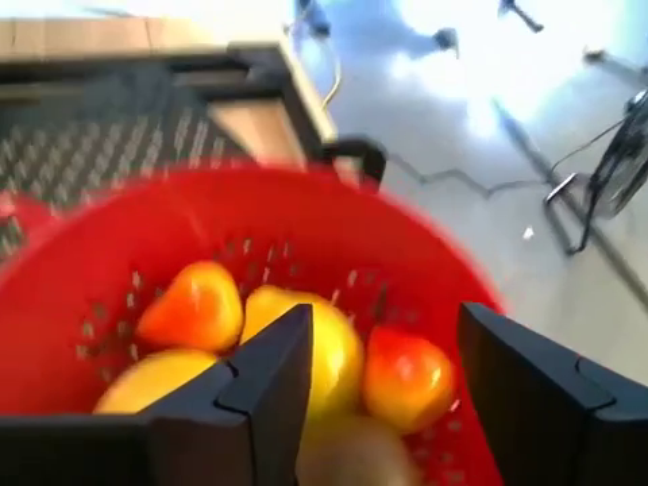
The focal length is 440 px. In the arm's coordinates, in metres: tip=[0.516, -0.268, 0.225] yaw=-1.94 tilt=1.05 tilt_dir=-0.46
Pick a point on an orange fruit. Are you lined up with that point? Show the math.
Orange fruit: pixel (195, 316)
Where the gripper would land if lowered vertically: (365, 378)
Offset right in the image ≈ -0.056 m
Offset up in the image ≈ 0.017 m
Image right, in the arm's axes = (cos(yaw), sin(yaw)) = (cos(-1.94), sin(-1.94)) = (-0.361, -0.933)
Image up, in the arm's axes = (-sin(yaw), cos(yaw)) = (0.933, -0.361)
Move = offset right × image right + offset up × image up = -0.056 × (-0.361, -0.933) + 0.017 × (0.933, -0.361) = (0.036, 0.046) m
Goal = tip + move = (0.516, -0.268) + (0.036, 0.046) = (0.552, -0.222) m
Length of the move = √(0.036² + 0.046²) = 0.058 m
Lined up (within 0.02 m)? 0.058 ≥ 0.02, so no
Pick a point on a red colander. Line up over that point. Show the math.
Red colander: pixel (26, 357)
Where the gripper would land if lowered vertically: (365, 378)
Offset right in the image ≈ -0.098 m
Offset up in the image ≈ -0.002 m
Image right, in the arm's axes = (cos(yaw), sin(yaw)) = (cos(-1.94), sin(-1.94)) = (-0.361, -0.933)
Image up, in the arm's axes = (-sin(yaw), cos(yaw)) = (0.933, -0.361)
Move = offset right × image right + offset up × image up = -0.098 × (-0.361, -0.933) + (-0.002) × (0.933, -0.361) = (0.034, 0.092) m
Goal = tip + move = (0.516, -0.268) + (0.034, 0.092) = (0.550, -0.176) m
Length of the move = √(0.034² + 0.092²) = 0.098 m
Lined up before the move (within 0.02 m)? 0.098 ≥ 0.02, so no
